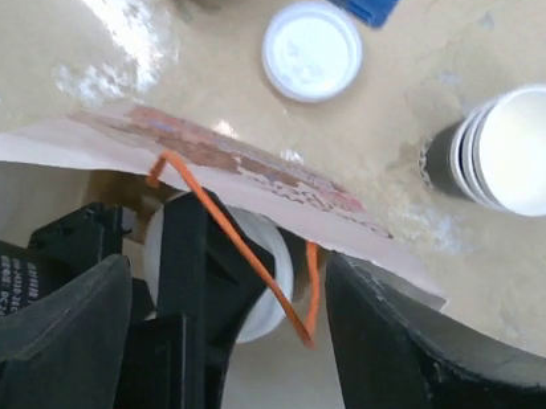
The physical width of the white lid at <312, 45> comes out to 0.094 m.
